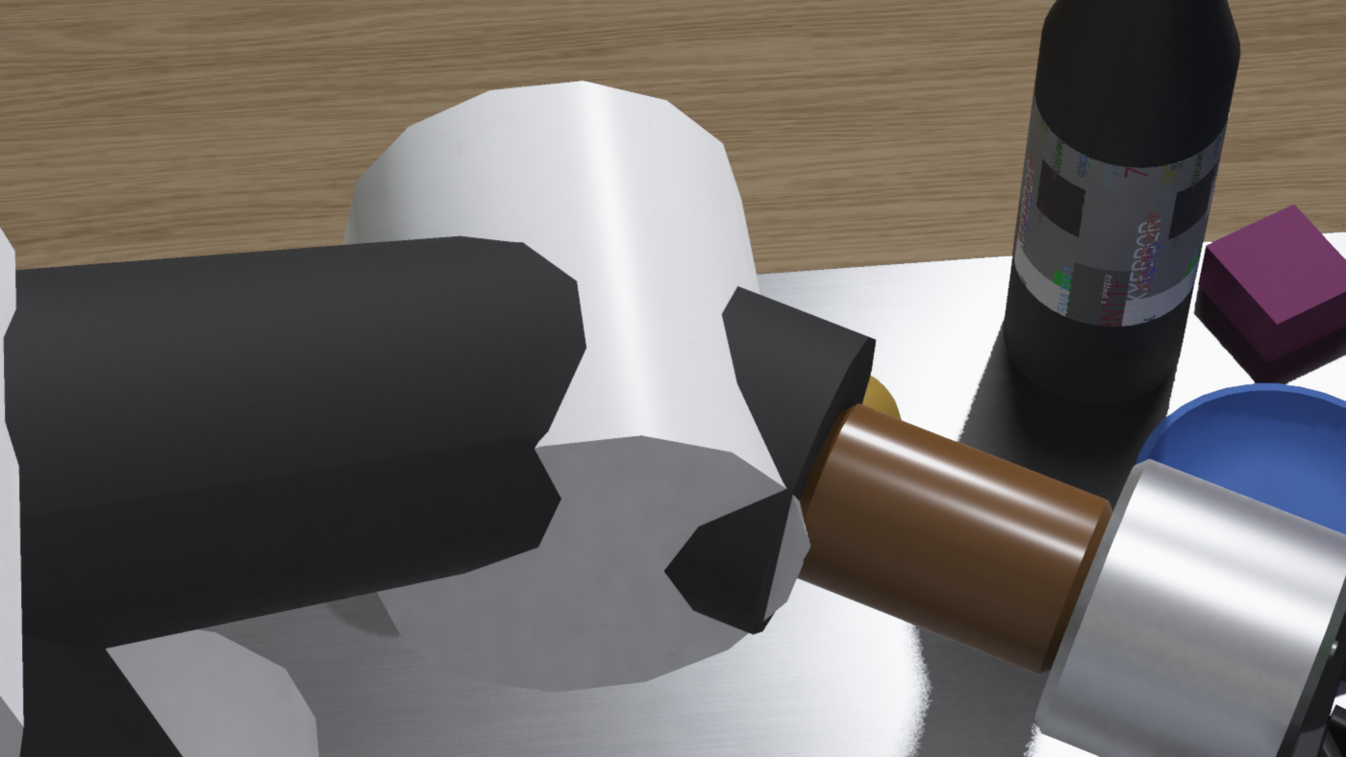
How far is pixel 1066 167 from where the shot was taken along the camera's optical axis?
3.344 ft

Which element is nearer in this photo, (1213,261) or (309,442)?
(309,442)

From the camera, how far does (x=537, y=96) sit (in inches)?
34.17

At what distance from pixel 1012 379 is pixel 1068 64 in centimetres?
14.4

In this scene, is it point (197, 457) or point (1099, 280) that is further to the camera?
point (1099, 280)

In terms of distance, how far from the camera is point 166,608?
0.714m

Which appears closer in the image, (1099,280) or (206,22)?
(1099,280)

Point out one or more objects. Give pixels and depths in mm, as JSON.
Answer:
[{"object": "block", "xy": [1277, 282], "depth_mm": 1103}]

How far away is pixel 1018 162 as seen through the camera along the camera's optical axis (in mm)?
2132

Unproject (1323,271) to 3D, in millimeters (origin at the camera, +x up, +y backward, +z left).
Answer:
(36, -1106, -215)

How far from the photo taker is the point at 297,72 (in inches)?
85.70

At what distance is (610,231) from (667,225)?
18 millimetres

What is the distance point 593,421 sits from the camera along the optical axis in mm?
801

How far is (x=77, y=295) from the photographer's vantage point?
70.2 centimetres

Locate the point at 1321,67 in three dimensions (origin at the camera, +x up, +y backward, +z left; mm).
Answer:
(204, -2186, -424)

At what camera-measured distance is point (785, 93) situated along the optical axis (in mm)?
2168

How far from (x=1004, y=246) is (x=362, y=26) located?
1.487 feet

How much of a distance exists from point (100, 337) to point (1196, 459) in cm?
47.8
